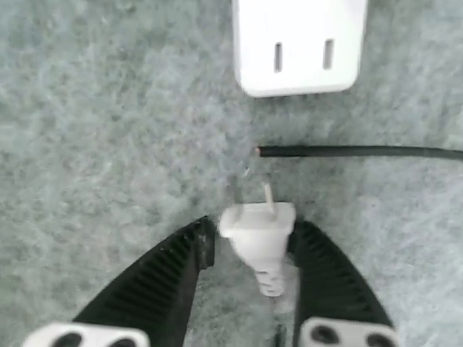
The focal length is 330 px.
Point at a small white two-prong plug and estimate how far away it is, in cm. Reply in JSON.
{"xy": [258, 233], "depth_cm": 10.9}
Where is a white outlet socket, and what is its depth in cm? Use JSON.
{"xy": [296, 45], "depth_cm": 7.7}
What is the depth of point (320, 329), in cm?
7.5
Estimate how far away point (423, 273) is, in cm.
14.4
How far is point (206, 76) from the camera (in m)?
0.097
